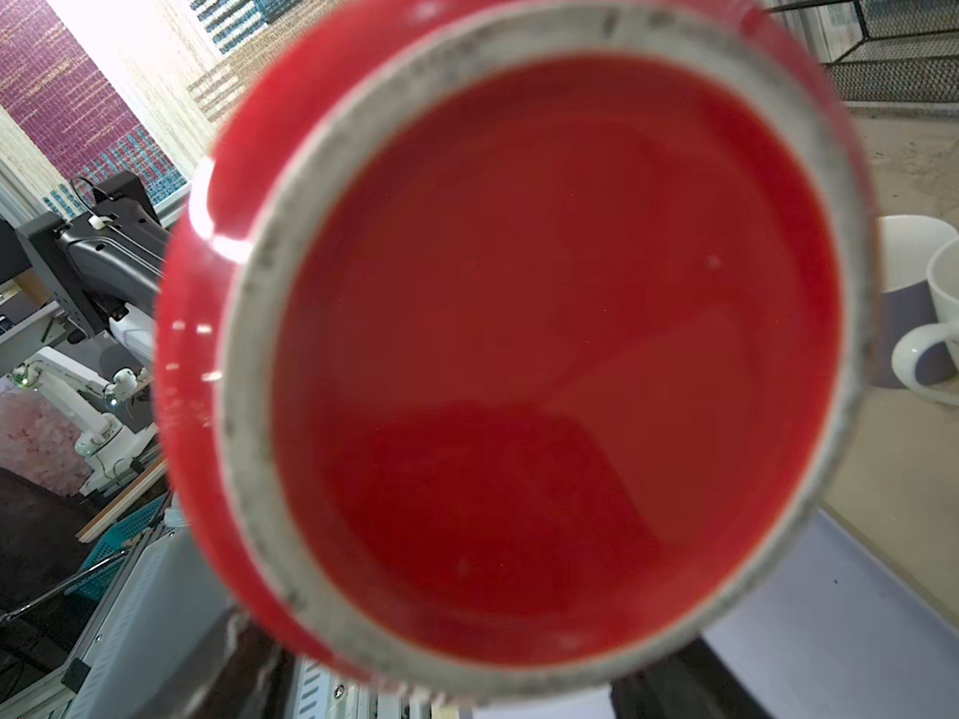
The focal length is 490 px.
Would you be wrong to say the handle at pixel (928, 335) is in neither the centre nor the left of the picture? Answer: No
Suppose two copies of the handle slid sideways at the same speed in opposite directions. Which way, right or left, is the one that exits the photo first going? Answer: Right
